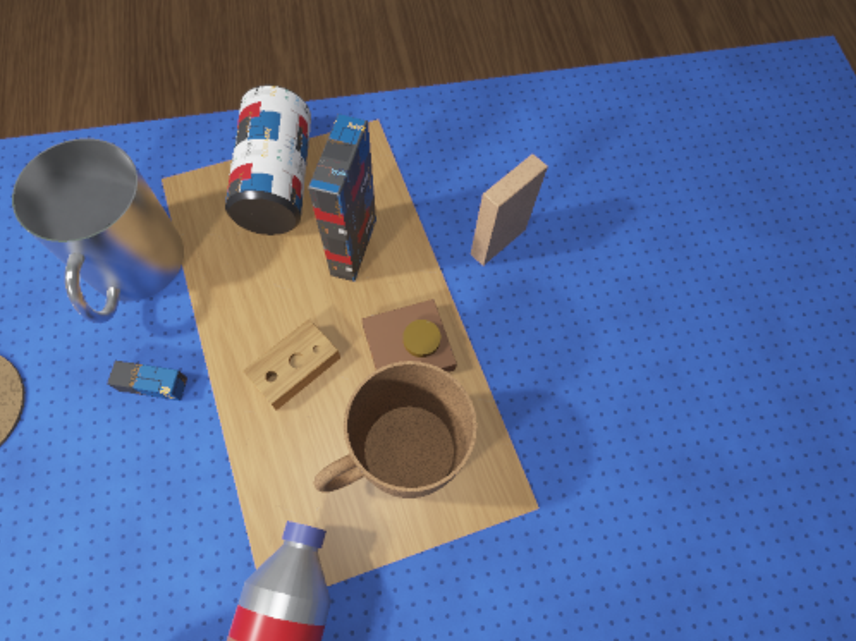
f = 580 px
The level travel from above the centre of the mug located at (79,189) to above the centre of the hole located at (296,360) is 194 mm.
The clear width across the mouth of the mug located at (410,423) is 85 mm.
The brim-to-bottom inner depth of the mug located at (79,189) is 102 mm.
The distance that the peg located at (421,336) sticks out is 8 mm.
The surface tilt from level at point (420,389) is 86°.
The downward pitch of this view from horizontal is 66°.
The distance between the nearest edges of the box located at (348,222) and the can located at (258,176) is 36 mm.
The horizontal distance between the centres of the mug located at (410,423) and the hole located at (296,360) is 118 mm.
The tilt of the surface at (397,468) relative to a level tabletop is 0°.
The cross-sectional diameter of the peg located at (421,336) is 32 mm.
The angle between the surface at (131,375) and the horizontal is 0°.
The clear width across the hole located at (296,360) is 14 mm.
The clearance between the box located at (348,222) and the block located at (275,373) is 53 mm.
